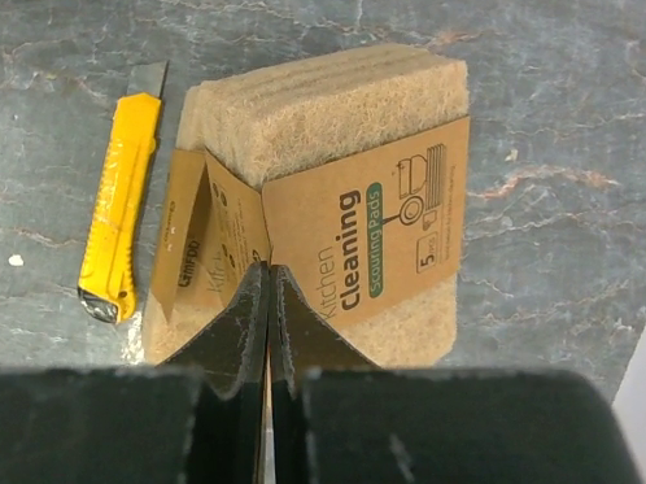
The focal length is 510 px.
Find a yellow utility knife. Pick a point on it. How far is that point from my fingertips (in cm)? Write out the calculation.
Where the fingertips would meet: at (270, 275), depth ≈ 14.9 cm
Yellow utility knife: at (107, 293), depth ≈ 28.1 cm
Forward = object depth - fingertip depth = 28.1 - 14.9 = 13.2 cm
Right of the fingertips ≈ -9.2 cm
Down from the fingertips ≈ 2.9 cm
Total distance = √(forward² + right² + down²) = √(13.2² + (-9.2)² + 2.9²) = 16.3 cm
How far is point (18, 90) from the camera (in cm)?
26.6
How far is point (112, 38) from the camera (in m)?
0.275
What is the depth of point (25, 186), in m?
0.274
